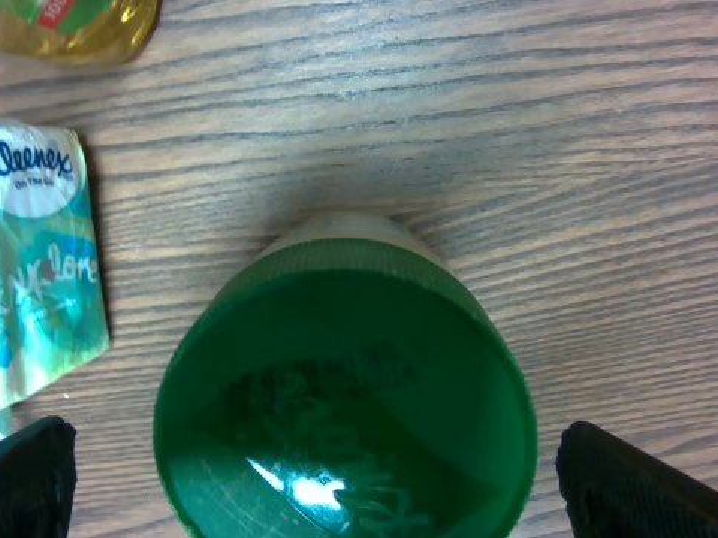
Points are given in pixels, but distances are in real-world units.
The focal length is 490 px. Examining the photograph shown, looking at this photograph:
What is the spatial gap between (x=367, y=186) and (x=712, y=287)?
4.62 inches

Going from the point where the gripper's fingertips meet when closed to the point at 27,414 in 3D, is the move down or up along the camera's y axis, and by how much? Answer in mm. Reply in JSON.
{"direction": "down", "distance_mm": 20}

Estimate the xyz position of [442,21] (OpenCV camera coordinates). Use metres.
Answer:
(0.025, -0.074, 0.146)

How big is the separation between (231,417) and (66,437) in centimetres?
3.4

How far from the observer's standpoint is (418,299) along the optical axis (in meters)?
0.08

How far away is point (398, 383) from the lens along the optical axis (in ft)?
0.26

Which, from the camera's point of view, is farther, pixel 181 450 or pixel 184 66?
pixel 184 66

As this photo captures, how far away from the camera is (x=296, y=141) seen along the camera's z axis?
0.15 meters

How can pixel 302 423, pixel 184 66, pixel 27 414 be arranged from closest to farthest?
pixel 302 423
pixel 184 66
pixel 27 414

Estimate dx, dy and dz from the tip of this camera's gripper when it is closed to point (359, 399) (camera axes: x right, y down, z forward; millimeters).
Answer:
(6, -14, -17)

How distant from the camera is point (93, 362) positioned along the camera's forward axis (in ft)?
0.55

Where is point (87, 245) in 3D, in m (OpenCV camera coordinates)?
(-0.085, -0.007, 0.147)

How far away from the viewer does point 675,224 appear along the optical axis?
6.30 inches

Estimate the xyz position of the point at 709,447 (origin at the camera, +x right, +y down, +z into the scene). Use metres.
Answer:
(0.122, 0.062, 0.176)

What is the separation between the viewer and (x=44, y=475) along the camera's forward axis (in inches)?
3.10

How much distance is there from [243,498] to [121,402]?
11.2cm

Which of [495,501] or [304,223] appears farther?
[304,223]

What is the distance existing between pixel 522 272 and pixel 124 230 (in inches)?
5.23

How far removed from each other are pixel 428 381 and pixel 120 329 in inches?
5.06

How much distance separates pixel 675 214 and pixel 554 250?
0.127 ft

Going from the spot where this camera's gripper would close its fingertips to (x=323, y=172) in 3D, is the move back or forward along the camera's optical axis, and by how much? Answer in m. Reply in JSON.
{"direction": "forward", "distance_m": 0.060}

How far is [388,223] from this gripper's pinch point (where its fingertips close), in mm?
80

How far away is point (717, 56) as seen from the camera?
0.492 feet

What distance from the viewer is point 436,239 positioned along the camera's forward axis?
0.16 m

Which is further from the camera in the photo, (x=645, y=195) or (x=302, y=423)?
(x=645, y=195)

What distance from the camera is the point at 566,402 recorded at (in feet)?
0.56

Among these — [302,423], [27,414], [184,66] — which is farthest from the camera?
[27,414]
